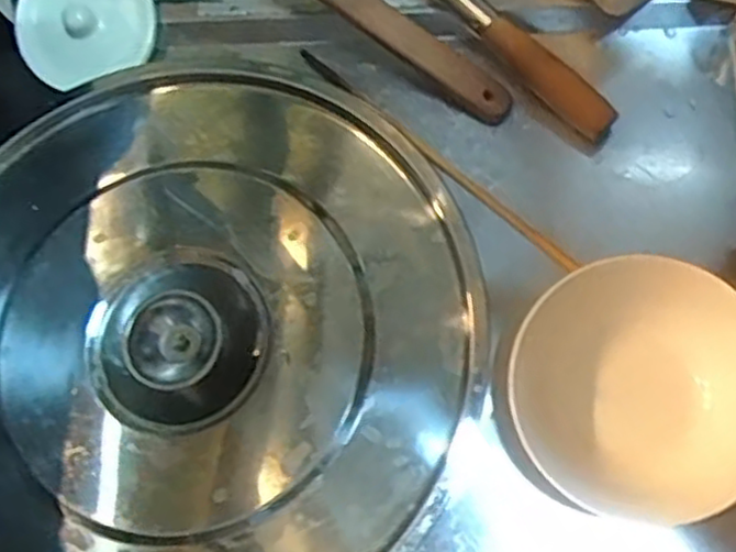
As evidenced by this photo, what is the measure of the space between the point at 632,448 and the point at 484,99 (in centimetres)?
25.5

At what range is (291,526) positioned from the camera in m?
0.493

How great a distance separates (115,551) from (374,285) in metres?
0.233

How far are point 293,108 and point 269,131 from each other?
2.4 cm

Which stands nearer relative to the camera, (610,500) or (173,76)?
(610,500)

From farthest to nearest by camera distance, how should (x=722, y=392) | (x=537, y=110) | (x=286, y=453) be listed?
(x=537, y=110)
(x=286, y=453)
(x=722, y=392)

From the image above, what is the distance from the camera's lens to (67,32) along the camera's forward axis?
1.901 feet

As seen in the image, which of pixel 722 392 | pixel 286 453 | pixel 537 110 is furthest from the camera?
pixel 537 110

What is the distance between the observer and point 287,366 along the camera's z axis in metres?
0.522

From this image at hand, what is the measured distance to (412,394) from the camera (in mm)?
508

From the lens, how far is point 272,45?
1.936 ft

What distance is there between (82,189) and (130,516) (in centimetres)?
22.9

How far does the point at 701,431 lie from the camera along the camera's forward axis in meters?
0.455

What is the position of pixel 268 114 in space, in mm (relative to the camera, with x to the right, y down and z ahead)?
(-70, -113, 564)

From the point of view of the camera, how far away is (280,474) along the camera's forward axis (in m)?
0.500

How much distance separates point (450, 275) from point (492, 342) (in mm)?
55

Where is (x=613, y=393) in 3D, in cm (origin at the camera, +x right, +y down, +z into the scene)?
(15.3, 7.3, 48.3)

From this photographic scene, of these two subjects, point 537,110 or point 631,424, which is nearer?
point 631,424

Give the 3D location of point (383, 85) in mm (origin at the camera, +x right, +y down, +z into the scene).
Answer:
(12, -138, 573)

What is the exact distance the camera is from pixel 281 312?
53.1 cm

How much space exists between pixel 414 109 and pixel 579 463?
0.269m

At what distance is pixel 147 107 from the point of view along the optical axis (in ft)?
1.858
